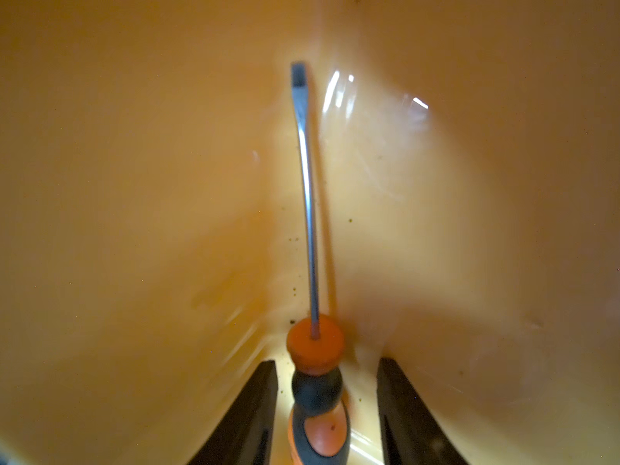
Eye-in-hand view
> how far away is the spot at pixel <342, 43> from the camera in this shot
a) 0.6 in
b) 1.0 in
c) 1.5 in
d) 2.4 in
d
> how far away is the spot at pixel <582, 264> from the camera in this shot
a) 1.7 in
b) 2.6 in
b
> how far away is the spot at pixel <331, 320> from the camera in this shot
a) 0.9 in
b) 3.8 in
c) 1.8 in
b
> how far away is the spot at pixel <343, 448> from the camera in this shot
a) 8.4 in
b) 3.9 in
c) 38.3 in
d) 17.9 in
b
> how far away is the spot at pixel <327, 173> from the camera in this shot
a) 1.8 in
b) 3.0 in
b
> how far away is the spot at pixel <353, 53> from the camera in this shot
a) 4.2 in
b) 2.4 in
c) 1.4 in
b
